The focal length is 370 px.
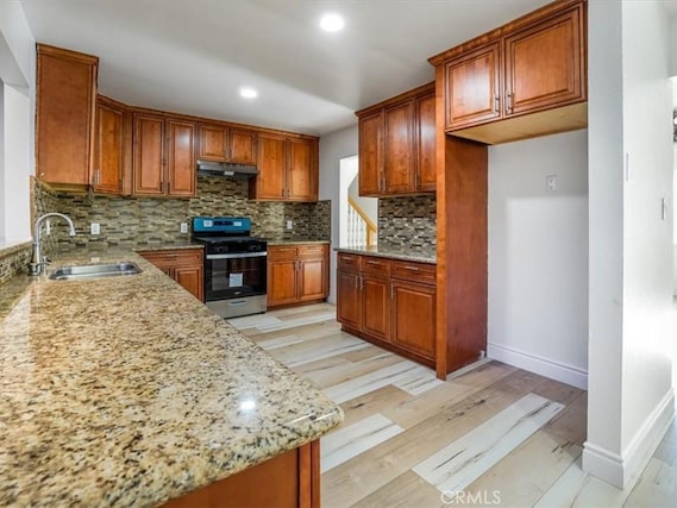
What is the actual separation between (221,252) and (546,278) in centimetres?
320

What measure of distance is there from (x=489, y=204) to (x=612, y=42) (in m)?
1.53

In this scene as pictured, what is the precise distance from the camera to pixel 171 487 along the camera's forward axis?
0.43 m

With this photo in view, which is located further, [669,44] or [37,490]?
[669,44]

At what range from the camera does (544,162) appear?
2650mm

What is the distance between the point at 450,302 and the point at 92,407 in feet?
7.95

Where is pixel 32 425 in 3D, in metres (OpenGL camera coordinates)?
(-0.43, -0.24, -0.53)

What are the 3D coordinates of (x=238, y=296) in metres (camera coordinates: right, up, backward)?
(-1.16, -0.50, -4.32)

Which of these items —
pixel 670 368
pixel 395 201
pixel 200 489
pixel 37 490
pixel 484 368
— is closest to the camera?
pixel 37 490

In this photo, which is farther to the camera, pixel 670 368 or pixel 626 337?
pixel 670 368

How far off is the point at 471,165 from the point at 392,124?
0.97 meters

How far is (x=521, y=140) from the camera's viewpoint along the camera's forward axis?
277cm

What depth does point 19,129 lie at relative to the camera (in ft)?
7.58

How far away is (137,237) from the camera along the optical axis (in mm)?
4242

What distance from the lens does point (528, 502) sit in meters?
1.52

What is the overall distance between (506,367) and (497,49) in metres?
2.24

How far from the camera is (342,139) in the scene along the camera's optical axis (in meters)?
4.75

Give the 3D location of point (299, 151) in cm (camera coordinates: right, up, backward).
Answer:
(-53, 139, -505)

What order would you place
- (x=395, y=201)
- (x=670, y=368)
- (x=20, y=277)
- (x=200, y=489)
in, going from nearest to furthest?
(x=200, y=489) < (x=20, y=277) < (x=670, y=368) < (x=395, y=201)

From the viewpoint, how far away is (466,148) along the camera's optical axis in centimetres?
279

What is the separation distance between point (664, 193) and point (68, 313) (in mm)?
2846

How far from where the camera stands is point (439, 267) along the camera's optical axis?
266cm

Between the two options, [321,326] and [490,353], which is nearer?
[490,353]
